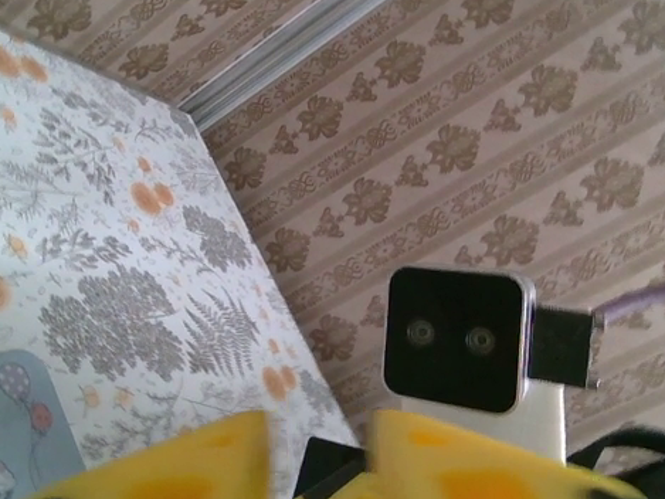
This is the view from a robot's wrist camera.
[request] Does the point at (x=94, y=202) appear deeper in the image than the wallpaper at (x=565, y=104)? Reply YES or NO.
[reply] NO
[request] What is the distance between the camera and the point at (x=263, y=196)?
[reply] Around 814 mm.
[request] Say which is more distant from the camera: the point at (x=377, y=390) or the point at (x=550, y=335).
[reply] Probably the point at (x=377, y=390).
